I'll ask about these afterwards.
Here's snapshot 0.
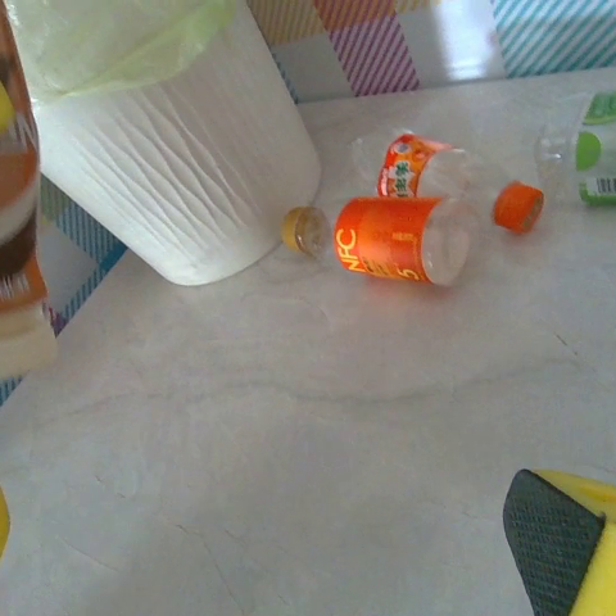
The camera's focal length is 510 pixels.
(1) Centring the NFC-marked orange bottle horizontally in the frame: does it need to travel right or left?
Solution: Left.
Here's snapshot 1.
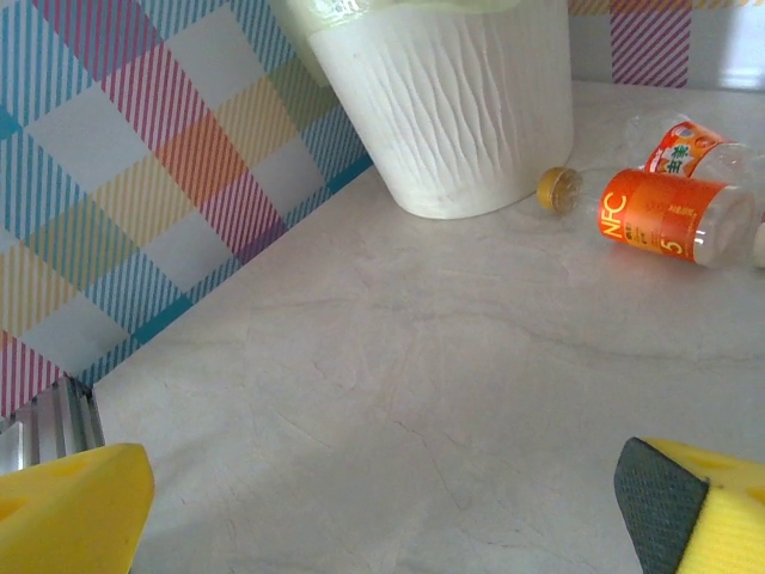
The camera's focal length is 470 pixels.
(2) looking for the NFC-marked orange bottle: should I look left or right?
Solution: Right.
